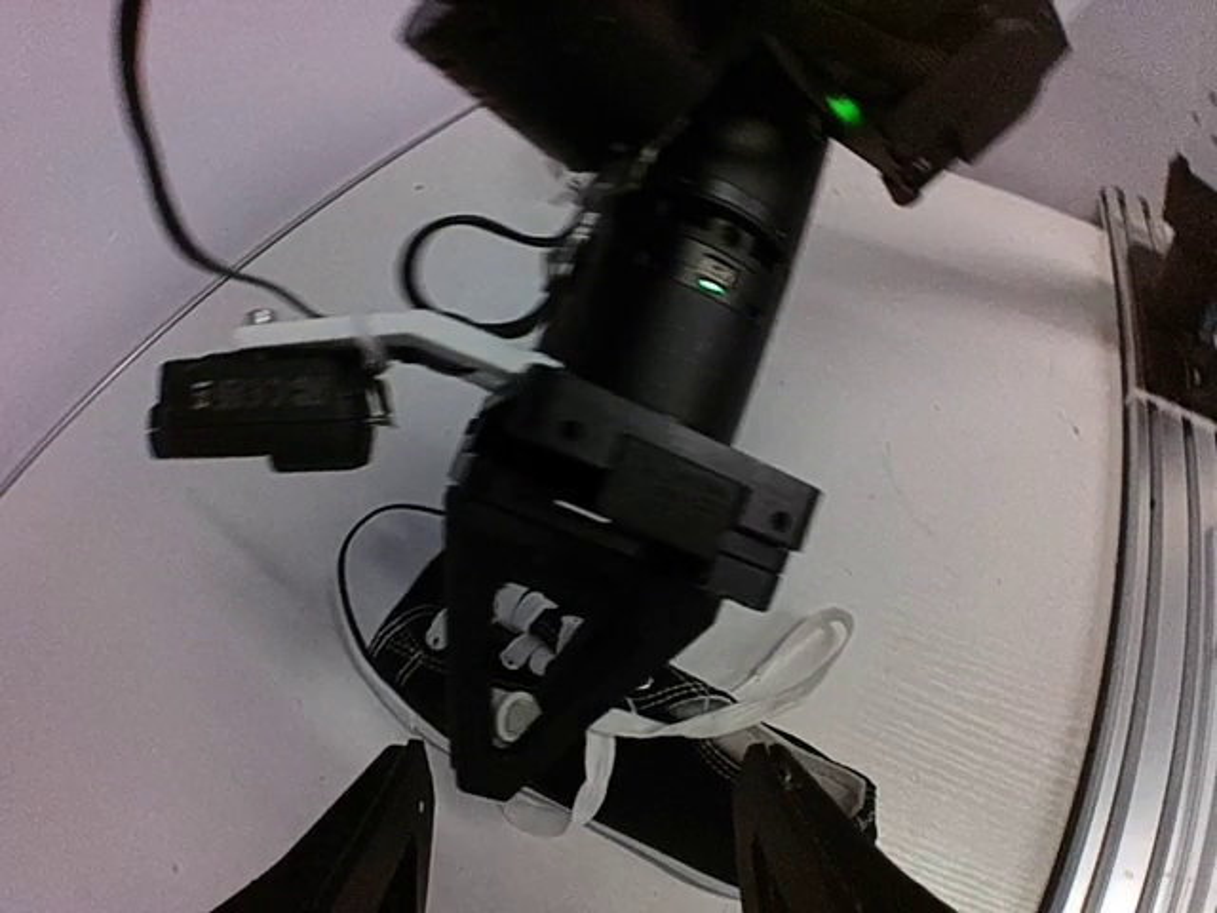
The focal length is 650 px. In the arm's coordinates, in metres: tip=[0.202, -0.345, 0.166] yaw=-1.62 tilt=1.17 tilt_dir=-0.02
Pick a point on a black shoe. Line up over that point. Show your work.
Black shoe: at (666, 809)
Going straight down, the gripper lands at: (630, 857)
Error right in the image ~ 0.014 m
Error up in the image ~ 0.014 m
Image right, in the arm's axes = (cos(yaw), sin(yaw)) = (cos(-1.62), sin(-1.62)) = (-0.049, -0.999)
Image up, in the arm's axes = (-sin(yaw), cos(yaw)) = (0.999, -0.049)
Move = error right * image right + error up * image up = 0.014 * (-0.049, -0.999) + 0.014 * (0.999, -0.049) = (0.013, -0.015) m
Target = tip + move = (0.202, -0.345) + (0.013, -0.015) = (0.215, -0.360) m
Length of the move = sqrt(0.013**2 + (-0.015)**2) = 0.01985 m
Lined up already (within 0.02 m)? 0.01985 < 0.02, so yes
